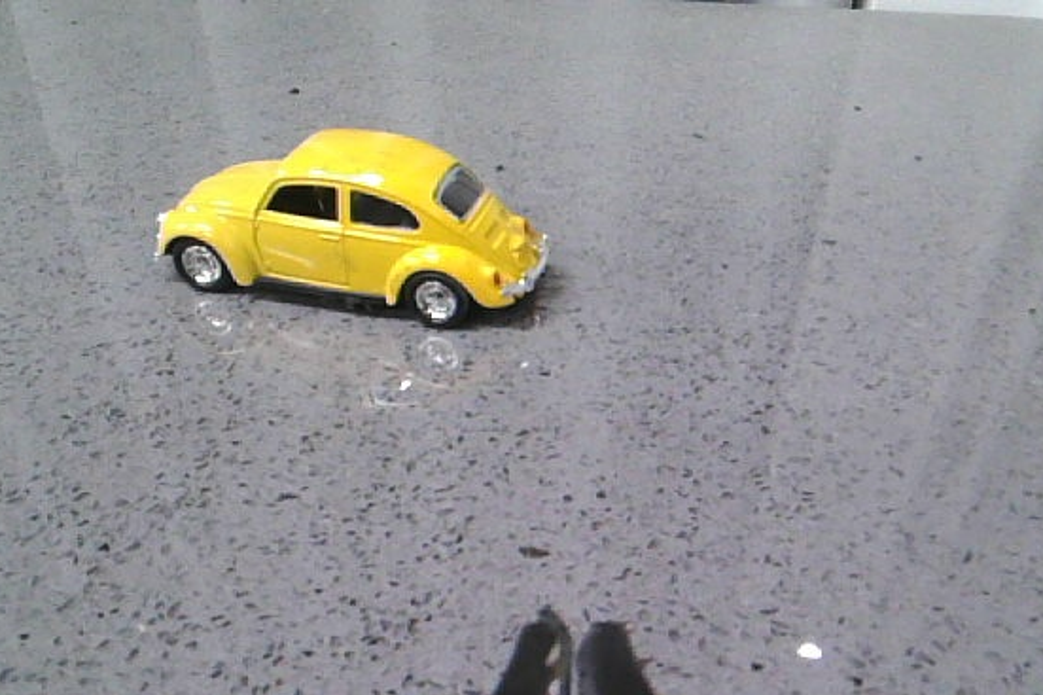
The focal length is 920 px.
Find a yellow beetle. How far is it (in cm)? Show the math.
Position in the image: (366, 213)
Opposite edges: (188, 195), (545, 250)
Size in the image = sqrt((545 - 188)^2 + (250 - 195)^2) = 361 px
Actual size ≈ 10.2 cm
Depth = focal length * actual size / size in the image = 920 * 10.2 / 361 = 26.0 cm
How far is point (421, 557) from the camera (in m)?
0.188
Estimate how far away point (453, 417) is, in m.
0.227
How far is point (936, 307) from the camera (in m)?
0.280
